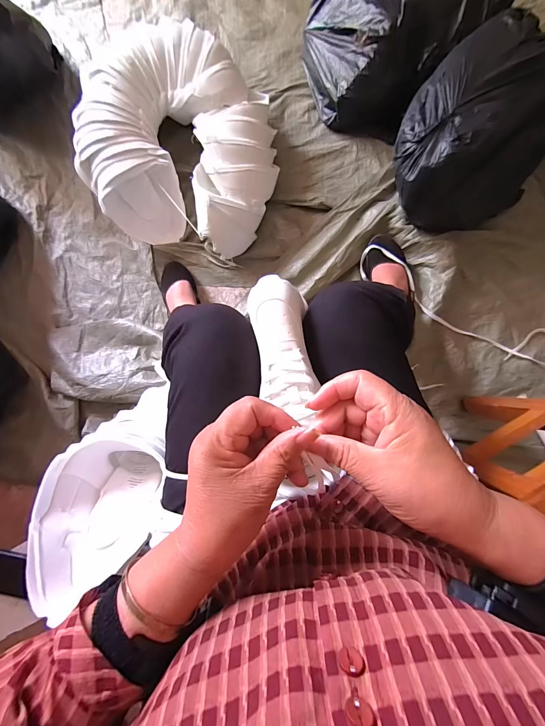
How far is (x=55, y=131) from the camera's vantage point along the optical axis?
2.956 ft

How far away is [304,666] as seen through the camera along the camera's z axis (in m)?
0.16

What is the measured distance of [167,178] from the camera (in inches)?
30.83

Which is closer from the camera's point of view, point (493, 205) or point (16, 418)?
point (493, 205)

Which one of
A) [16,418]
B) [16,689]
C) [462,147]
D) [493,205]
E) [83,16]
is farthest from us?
[83,16]

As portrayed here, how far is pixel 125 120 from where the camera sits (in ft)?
2.38

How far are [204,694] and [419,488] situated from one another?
0.17 metres

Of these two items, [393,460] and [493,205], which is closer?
[393,460]

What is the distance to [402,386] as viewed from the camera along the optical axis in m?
0.37

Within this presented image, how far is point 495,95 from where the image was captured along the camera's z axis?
57.8cm

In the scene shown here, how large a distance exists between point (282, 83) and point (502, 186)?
0.63 meters

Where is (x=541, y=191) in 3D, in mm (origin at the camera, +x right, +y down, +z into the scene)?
(687, -436, 806)

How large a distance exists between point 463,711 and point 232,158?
89.2cm

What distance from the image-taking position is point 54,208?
2.898 ft

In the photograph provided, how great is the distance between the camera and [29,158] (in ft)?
2.97

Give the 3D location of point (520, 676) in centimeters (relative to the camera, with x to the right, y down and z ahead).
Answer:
(12.0, 15.2, 15.1)

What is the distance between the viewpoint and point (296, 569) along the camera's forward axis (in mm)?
261

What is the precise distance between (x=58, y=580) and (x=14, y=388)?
647mm

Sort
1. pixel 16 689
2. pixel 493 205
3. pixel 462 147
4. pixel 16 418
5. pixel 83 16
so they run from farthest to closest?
pixel 83 16 → pixel 16 418 → pixel 493 205 → pixel 462 147 → pixel 16 689

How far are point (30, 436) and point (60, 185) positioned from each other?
707 millimetres

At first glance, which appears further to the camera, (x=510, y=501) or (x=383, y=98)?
(x=383, y=98)

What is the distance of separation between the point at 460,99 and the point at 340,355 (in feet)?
1.99

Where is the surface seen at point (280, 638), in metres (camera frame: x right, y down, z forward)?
(0.005, 0.159, 0.178)
